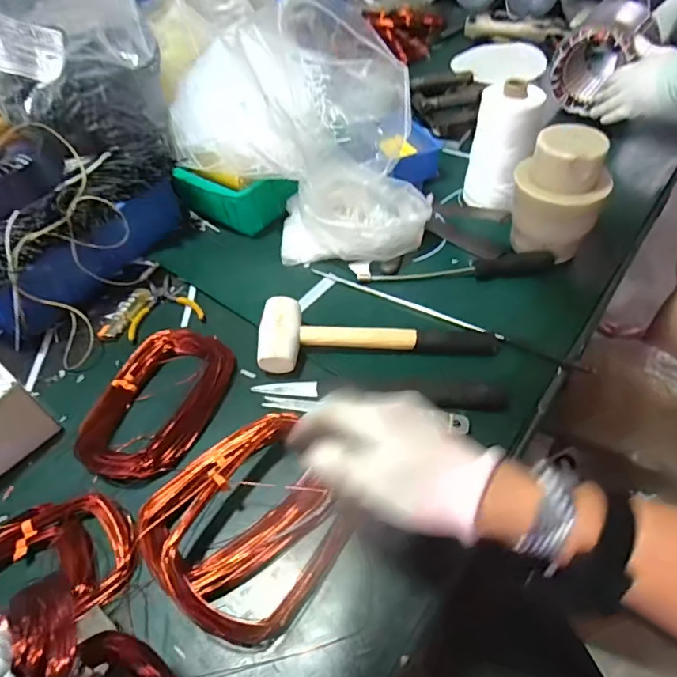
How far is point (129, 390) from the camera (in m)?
0.483
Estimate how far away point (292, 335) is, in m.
0.508
